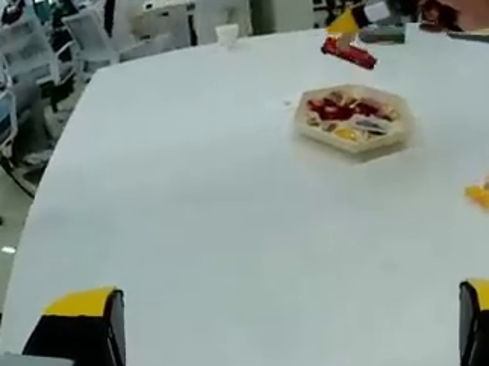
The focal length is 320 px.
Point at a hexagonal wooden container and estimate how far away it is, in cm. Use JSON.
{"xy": [400, 132], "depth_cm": 49.5}
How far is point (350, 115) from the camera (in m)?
0.552
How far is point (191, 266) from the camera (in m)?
0.315
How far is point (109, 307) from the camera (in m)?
0.082
